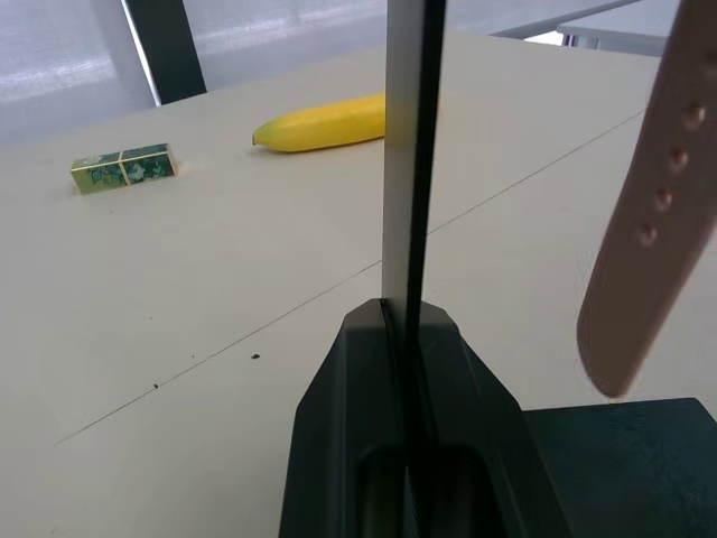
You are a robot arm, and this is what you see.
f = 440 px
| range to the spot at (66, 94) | 0.549 m |
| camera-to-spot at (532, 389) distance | 0.159 m |
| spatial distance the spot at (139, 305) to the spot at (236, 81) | 0.528 m |
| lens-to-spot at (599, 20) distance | 0.908 m |
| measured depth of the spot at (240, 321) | 0.207 m |
